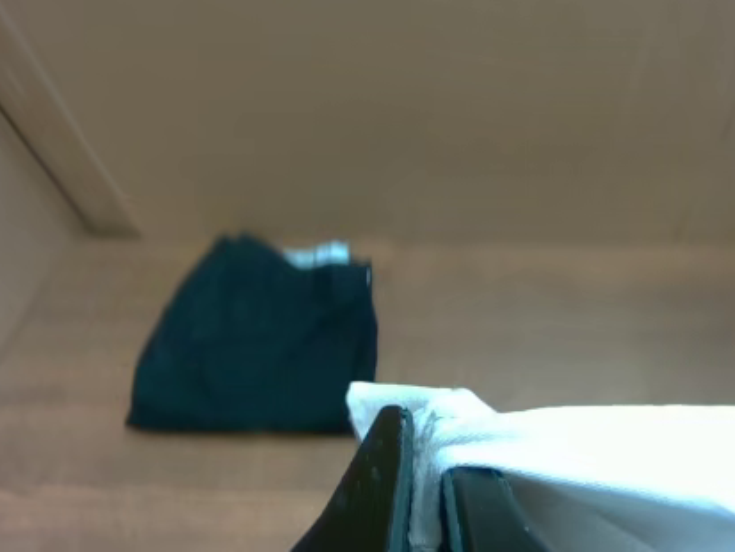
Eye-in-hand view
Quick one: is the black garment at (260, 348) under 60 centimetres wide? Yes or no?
yes
